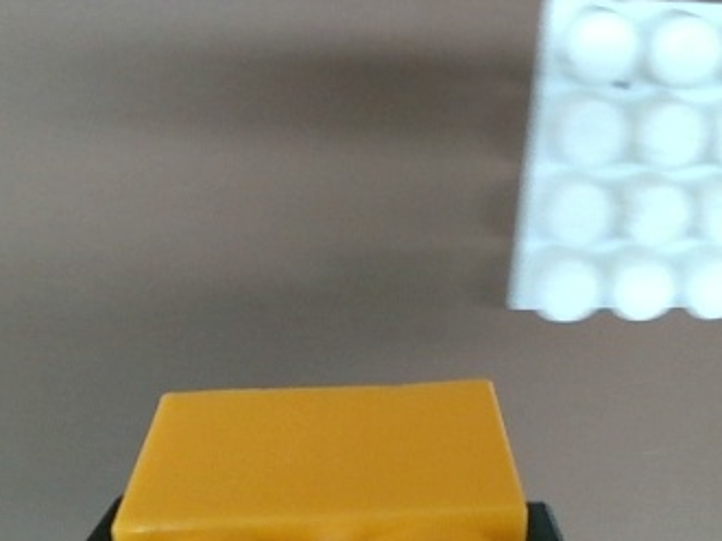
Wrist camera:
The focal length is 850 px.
Q1. What's the distance to the yellow block near x=319, y=524 from the camera position?
1: 274 millimeters 2: 130 millimeters
A1. 2

Q2. What's the distance to pixel x=692, y=426 from the camera position?
1: 763 millimeters 2: 395 millimeters 3: 1475 millimeters
A2. 2

Q3. What's the distance to pixel x=594, y=5 from the camera position?
1: 585 millimeters 2: 155 millimeters 3: 301 millimeters 4: 80 millimeters
A3. 3

Q4. What's the distance to pixel x=361, y=448 from the camera position?
1: 68 millimeters 2: 47 millimeters 3: 145 millimeters 4: 100 millimeters
A4. 3

Q5. What's the distance to pixel x=347, y=448 from the camera position?
1: 145 millimeters 2: 68 millimeters
A5. 1

Q6. What's the distance to pixel x=557, y=81 from the camera position?
1: 499 millimeters 2: 194 millimeters 3: 311 millimeters
A6. 3

Q7. Report the depth value at pixel x=705, y=254.
1: 1017 millimeters 2: 581 millimeters 3: 332 millimeters
A7. 3

Q8. Please tell me the depth of pixel x=195, y=533 as seen from the camera.
1: 216 millimeters 2: 362 millimeters 3: 129 millimeters
A8. 3

